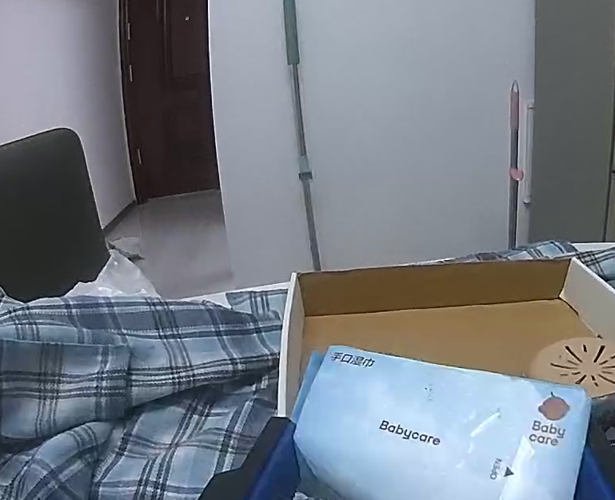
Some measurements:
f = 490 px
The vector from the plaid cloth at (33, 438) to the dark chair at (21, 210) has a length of 0.78m.
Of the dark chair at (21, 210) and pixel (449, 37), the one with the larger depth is pixel (449, 37).
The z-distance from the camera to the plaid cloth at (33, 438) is 0.26m.
